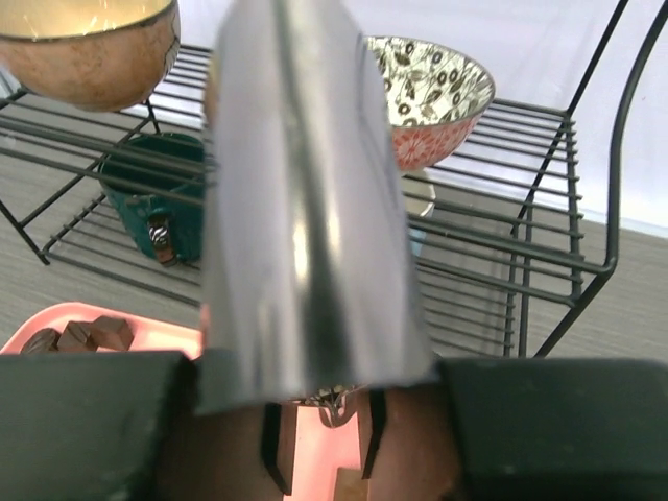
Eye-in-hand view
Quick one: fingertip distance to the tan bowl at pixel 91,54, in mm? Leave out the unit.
222
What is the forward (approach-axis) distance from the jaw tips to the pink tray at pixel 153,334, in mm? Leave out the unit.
79
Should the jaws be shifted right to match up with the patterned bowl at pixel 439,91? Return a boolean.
true
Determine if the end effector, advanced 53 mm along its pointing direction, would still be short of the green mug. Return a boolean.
true
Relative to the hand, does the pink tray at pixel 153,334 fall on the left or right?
left
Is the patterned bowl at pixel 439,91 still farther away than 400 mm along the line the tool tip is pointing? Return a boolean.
false
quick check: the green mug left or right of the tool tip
left
